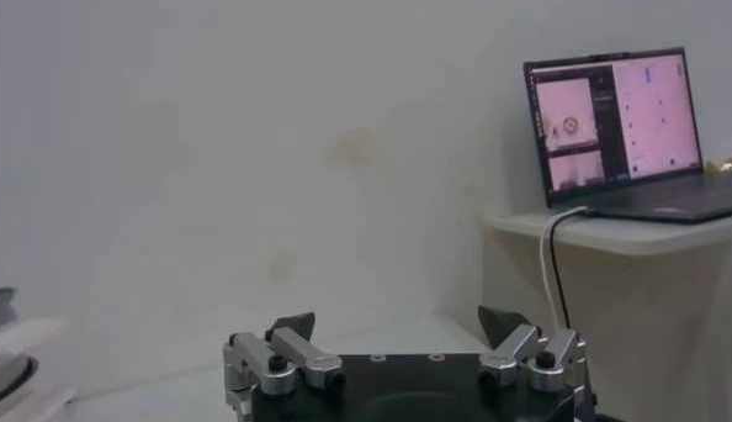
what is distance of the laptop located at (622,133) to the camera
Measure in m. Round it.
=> 0.74 m
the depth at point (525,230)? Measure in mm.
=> 659 mm
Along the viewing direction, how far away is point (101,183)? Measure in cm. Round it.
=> 65 cm
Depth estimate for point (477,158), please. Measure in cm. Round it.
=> 77 cm
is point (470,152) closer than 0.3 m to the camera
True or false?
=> false
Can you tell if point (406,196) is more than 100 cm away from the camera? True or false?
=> false
